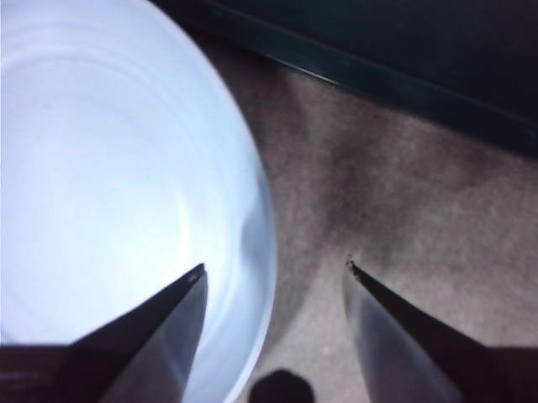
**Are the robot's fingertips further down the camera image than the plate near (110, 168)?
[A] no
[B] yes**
B

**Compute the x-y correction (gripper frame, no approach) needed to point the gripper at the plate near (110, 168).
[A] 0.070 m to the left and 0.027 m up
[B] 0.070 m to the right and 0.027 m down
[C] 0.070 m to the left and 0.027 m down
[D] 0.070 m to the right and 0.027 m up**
A

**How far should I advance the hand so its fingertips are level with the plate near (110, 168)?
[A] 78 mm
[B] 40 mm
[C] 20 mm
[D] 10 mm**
B

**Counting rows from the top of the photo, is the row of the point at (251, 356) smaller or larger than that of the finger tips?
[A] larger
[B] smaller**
A

